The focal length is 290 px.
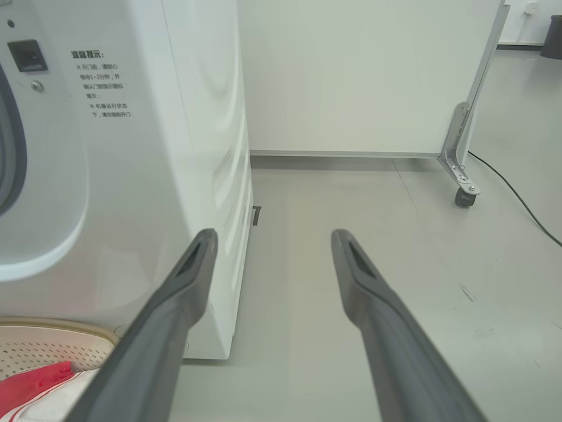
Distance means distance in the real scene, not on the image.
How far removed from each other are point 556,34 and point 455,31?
10.783 feet

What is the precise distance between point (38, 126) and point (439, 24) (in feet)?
2.80

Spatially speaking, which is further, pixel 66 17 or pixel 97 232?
pixel 97 232

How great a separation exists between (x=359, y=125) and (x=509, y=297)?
571 millimetres

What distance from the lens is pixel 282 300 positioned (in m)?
0.59

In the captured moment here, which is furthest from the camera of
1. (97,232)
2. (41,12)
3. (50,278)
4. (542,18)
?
(542,18)

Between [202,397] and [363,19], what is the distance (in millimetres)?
876

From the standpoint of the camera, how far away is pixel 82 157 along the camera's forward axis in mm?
247

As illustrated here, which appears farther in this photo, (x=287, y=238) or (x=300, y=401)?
(x=287, y=238)

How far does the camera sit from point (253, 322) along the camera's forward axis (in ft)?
1.80

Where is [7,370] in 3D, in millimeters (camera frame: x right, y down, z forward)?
(-440, 255, 404)

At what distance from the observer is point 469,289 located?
24.12 inches

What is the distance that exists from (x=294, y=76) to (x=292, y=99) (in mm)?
59

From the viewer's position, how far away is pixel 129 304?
35.6 cm

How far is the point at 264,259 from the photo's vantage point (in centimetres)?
68.9

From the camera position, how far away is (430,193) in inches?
35.64

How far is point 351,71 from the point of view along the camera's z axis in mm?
806

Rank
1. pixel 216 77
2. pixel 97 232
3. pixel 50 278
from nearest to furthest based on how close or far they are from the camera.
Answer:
1. pixel 97 232
2. pixel 50 278
3. pixel 216 77

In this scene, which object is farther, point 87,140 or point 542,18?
point 542,18

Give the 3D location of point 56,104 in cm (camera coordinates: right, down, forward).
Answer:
(-17.9, -8.5, 22.3)

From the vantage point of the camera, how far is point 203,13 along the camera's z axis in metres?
0.33

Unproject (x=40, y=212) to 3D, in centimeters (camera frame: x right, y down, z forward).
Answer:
(-25.5, 0.0, 28.7)

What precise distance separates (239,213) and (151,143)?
0.37 m
